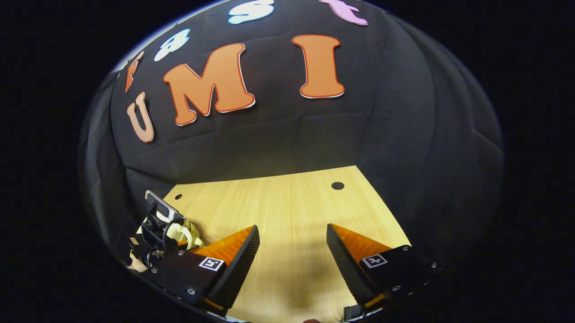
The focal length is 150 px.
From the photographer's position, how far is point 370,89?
17.54 inches

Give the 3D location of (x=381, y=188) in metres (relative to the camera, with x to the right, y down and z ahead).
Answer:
(0.527, 0.148, 0.690)

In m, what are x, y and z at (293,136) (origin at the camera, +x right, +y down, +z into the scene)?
(0.021, -0.138, 0.584)

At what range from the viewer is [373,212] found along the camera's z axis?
1.428 ft

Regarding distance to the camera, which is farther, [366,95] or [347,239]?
[366,95]

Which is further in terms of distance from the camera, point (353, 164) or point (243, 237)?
point (353, 164)

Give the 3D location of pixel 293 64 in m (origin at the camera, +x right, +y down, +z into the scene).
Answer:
(0.019, -0.396, 0.387)

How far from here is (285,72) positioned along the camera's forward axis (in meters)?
0.404

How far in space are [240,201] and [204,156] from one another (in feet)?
0.999

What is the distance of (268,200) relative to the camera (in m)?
0.591

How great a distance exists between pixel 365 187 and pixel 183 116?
0.864 meters

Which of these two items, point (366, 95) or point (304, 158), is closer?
point (366, 95)

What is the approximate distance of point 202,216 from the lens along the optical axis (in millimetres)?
527

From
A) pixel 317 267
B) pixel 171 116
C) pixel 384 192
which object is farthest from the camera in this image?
pixel 384 192

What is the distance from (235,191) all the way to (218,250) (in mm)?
613

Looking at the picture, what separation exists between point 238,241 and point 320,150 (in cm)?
58.4

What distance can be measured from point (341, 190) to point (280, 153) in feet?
1.060

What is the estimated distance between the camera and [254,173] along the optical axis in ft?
2.346

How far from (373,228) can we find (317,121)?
1.620 ft

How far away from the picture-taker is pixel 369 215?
1.410 ft

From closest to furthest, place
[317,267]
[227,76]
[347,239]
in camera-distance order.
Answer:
1. [347,239]
2. [317,267]
3. [227,76]

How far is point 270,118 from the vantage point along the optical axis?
52.3 cm

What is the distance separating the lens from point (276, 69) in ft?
1.300
